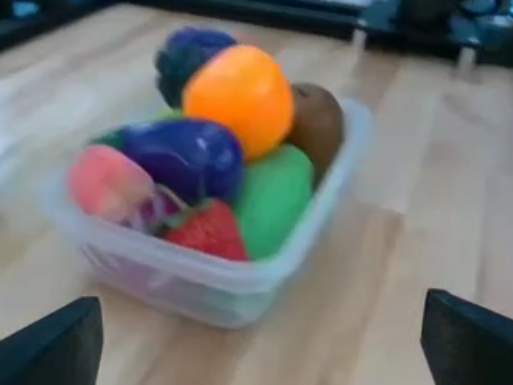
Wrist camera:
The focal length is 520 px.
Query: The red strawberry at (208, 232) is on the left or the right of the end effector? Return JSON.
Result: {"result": "left"}
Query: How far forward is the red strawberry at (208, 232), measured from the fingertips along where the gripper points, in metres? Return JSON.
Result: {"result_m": 0.091}
